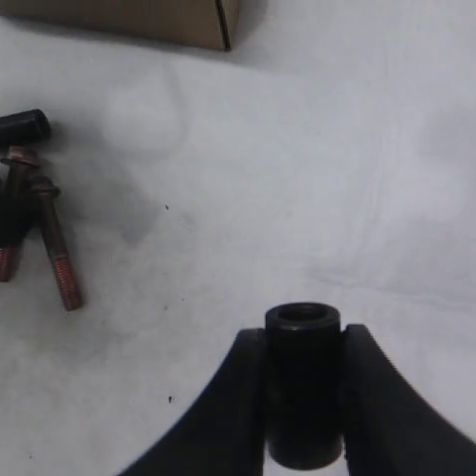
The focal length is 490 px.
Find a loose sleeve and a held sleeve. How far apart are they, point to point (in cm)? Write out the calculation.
Loose sleeve: at (13, 129), depth ≈ 25.3 cm
Held sleeve: at (303, 397), depth ≈ 10.3 cm
Difference in the image plane ≈ 17.0 cm
Depth difference = 25.3 - 10.3 = 15.0 cm
Distance = √(difference in the image plane² + depth difference²) = √(17.0² + 15.0²) = 22.7 cm
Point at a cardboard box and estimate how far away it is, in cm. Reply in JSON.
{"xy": [127, 21], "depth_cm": 27.2}
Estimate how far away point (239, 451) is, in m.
0.070
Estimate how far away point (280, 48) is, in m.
0.289
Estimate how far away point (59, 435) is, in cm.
24.3
